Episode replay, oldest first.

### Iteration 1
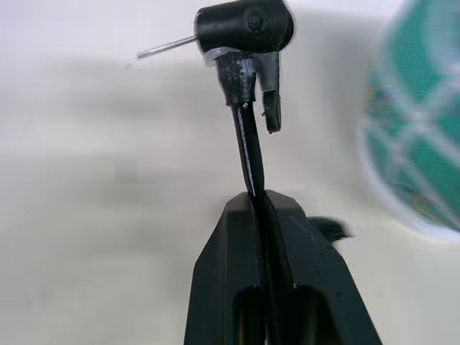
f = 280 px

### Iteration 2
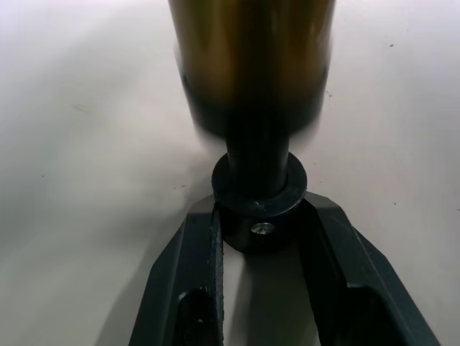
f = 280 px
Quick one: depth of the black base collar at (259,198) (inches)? 3.1
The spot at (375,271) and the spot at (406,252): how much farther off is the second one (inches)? 1.3
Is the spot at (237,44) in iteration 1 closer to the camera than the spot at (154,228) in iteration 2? yes
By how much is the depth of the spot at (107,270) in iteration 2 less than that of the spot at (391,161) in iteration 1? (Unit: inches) 2.4
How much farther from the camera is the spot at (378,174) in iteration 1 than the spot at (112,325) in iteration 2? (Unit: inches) 3.5
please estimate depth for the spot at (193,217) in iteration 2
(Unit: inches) 3.0
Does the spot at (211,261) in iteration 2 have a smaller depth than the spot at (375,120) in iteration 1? yes
